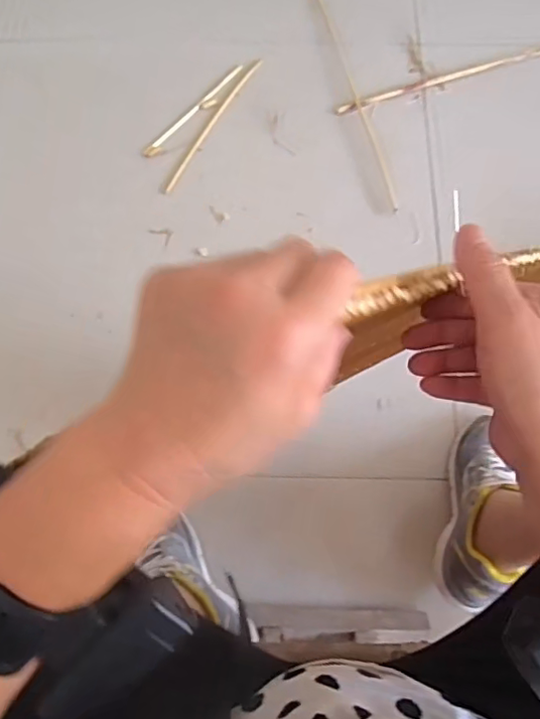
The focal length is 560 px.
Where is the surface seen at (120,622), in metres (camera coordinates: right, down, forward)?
(-0.066, 0.116, 0.248)

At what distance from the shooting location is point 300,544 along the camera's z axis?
104.6 cm

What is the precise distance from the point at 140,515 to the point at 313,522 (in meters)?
0.852

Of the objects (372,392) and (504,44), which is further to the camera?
(504,44)

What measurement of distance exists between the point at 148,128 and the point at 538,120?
67.6 centimetres

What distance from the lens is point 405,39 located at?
3.354 ft

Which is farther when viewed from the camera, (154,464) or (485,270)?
(485,270)

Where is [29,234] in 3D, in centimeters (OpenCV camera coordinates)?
(-38.3, -20.0, 90.0)

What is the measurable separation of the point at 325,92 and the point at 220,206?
0.942 feet

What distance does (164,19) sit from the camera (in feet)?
3.296

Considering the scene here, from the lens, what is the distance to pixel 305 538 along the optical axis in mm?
1040

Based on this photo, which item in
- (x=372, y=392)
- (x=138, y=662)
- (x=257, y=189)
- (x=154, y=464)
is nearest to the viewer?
(x=154, y=464)

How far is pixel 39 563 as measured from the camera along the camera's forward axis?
221mm

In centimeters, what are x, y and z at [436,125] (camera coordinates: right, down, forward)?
(28.9, -40.5, 97.8)

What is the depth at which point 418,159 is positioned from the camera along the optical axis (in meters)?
0.941

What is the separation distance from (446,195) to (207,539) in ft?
2.513

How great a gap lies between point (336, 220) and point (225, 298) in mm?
729

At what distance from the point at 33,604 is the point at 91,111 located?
87.5 cm

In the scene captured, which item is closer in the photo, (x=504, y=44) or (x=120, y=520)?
(x=120, y=520)

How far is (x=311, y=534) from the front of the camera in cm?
103.8

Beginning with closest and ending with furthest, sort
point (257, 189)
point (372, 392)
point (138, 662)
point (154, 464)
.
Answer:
point (154, 464) < point (138, 662) < point (372, 392) < point (257, 189)

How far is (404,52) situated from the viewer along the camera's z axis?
1.010 metres

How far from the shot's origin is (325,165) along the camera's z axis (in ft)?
3.057
